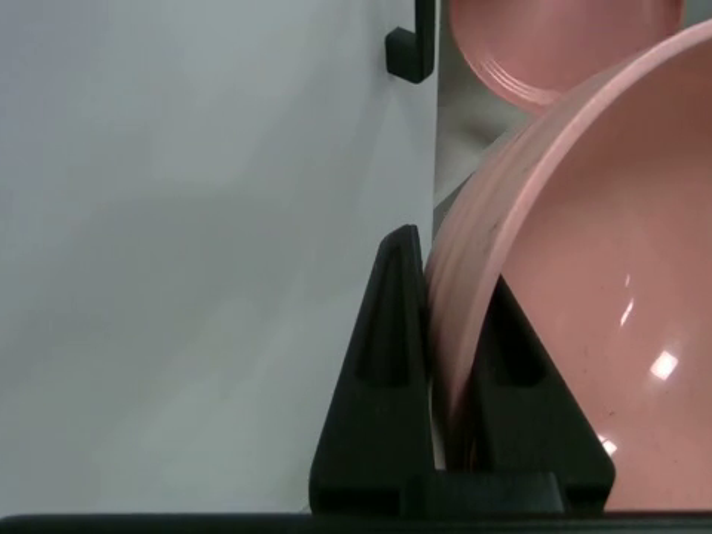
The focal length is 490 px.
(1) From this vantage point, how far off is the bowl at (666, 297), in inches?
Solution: Around 6.3 in
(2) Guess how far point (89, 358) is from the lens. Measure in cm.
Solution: Around 20.2 cm
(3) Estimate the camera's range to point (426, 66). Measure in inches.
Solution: Around 9.6 in
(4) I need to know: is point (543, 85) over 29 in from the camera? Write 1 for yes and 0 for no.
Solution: 0
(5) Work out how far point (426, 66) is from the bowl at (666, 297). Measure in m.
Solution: Around 0.160 m
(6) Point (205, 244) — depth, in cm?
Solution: Around 21.8 cm
